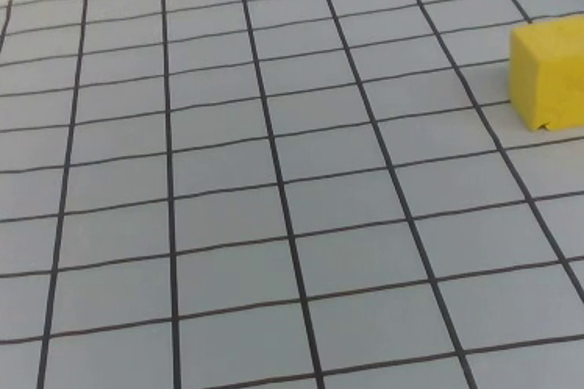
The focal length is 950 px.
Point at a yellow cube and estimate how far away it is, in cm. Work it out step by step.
Position in the image: (562, 69)
Edge pixels: (564, 17), (564, 128)
Size in pixels = 128 - 17 = 111 px
Real size ≈ 4.9 cm
Distance = focal length * real size / size in pixels = 950 * 4.9 / 111 = 41.9 cm
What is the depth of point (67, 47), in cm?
54.2
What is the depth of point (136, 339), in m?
0.344
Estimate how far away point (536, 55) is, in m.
0.402
